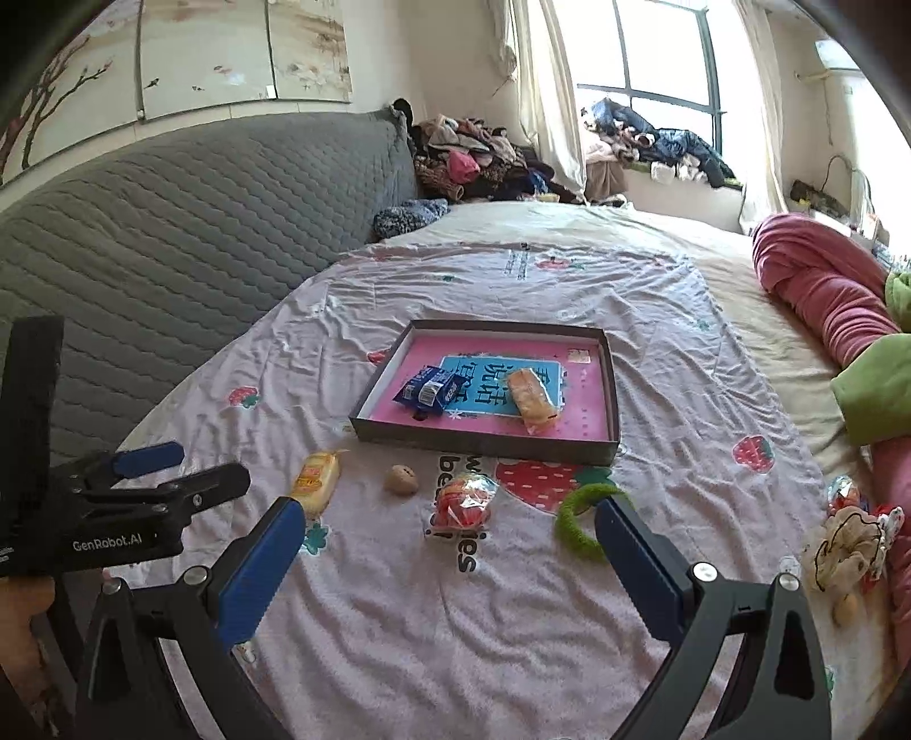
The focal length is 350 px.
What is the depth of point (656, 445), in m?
0.348
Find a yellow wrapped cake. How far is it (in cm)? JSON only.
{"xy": [316, 477], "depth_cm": 34.5}
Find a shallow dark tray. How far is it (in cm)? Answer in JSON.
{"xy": [481, 442], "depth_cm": 37.0}
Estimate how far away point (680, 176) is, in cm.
185.5
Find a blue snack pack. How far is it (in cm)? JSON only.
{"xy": [429, 389], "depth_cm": 43.0}
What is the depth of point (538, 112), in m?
1.788
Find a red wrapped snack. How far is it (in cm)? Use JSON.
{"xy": [463, 504], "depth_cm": 27.7}
